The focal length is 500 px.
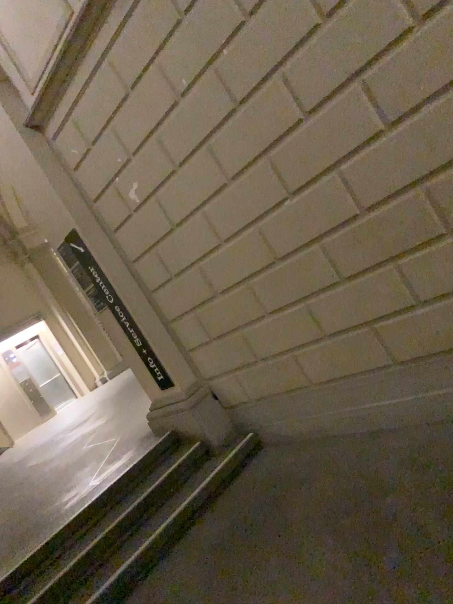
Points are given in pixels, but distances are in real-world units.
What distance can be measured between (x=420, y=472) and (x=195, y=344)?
6.37 ft

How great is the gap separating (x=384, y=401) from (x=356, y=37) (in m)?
1.95

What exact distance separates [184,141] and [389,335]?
167cm

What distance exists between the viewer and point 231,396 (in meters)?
3.89

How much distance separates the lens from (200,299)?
3631mm

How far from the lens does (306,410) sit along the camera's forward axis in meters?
3.43

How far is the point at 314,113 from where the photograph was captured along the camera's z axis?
2.46m

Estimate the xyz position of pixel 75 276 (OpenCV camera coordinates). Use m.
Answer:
(-1.27, -0.17, 4.26)

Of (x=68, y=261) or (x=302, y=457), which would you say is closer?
(x=302, y=457)

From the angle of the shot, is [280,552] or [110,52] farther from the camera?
[110,52]

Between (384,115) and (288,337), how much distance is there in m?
1.50

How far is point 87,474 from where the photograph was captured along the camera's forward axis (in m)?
4.56

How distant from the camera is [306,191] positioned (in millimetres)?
2689

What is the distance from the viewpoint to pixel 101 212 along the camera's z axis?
3.94 metres

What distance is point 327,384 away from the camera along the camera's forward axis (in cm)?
321

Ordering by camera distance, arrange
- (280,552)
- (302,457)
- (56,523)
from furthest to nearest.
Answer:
1. (56,523)
2. (302,457)
3. (280,552)

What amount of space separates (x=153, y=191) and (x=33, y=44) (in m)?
1.41

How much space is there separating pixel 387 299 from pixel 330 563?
1312 millimetres

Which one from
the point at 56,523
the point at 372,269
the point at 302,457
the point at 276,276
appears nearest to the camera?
the point at 372,269

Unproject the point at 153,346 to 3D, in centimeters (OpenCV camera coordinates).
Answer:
(-58, 41, 405)

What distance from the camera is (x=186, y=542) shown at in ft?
10.1

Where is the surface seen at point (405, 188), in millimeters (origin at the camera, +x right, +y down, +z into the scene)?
(846, -500, 2348)

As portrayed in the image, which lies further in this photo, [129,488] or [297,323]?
[129,488]
